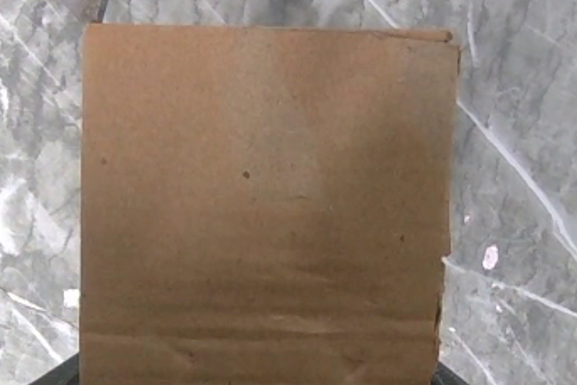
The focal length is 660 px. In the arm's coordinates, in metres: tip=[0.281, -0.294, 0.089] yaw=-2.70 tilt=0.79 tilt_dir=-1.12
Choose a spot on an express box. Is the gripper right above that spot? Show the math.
Express box: pixel (266, 258)
Spot straight below the gripper: (262, 356)
Gap right in the picture ≈ 0.003 m
Gap up in the picture ≈ 0.024 m
Picture right, in the arm's axes = (cos(yaw), sin(yaw)) = (cos(-2.70), sin(-2.70)) = (-0.904, -0.427)
Picture up, in the arm's axes = (-sin(yaw), cos(yaw)) = (0.427, -0.904)
Move = gap right * picture right + gap up * picture up = 0.003 * (-0.904, -0.427) + 0.024 * (0.427, -0.904) = (0.008, -0.023) m
Goal = tip + move = (0.281, -0.294) + (0.008, -0.023) = (0.289, -0.317) m
Distance to move = sqrt(0.008^2 + (-0.023)^2) = 0.024 m
Lined up (within 0.02 m)? 0.024 >= 0.02, so no
